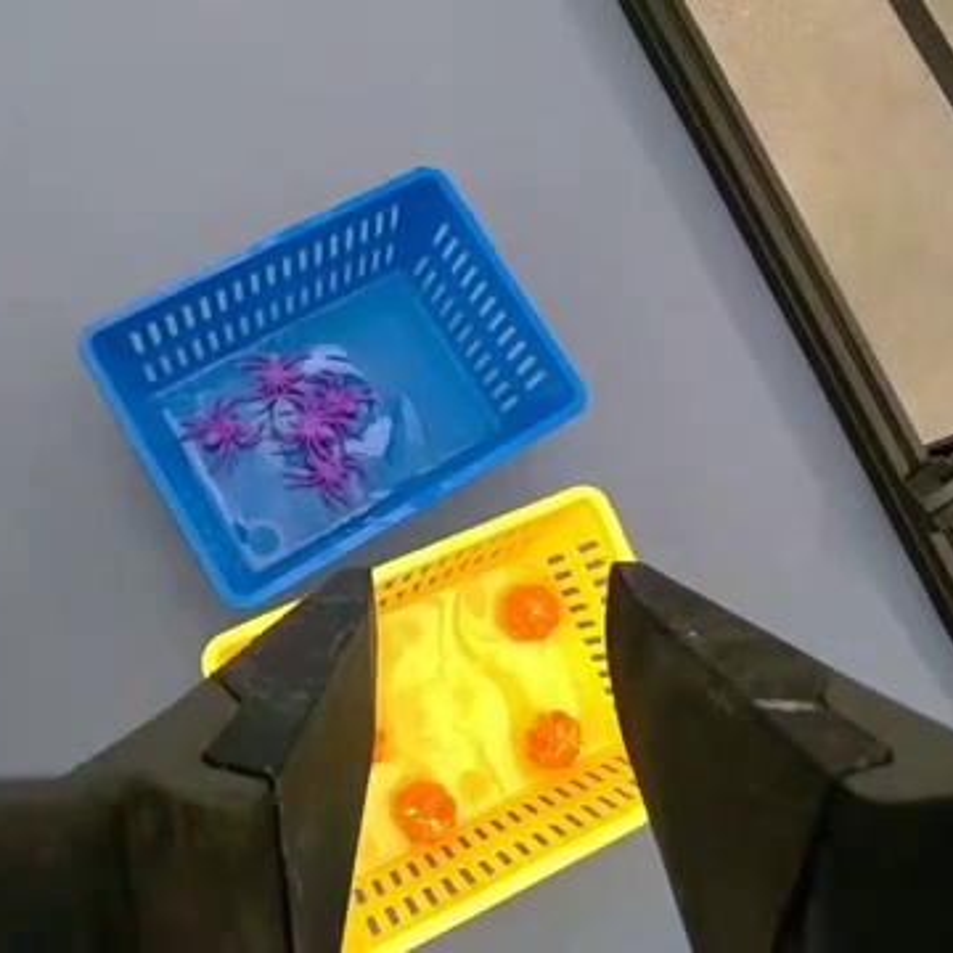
**Question:** With sorted(objs, key=lambda o: o.x), would the blue tray near column 332, row 371 appear before or after a detection at the image's centre column?
**Answer:** before

**Question:** If the two vertical halves of the frame changed places, would the part of the blue tray near column 332, row 371 be found to the right of the centre line?
**Answer:** yes

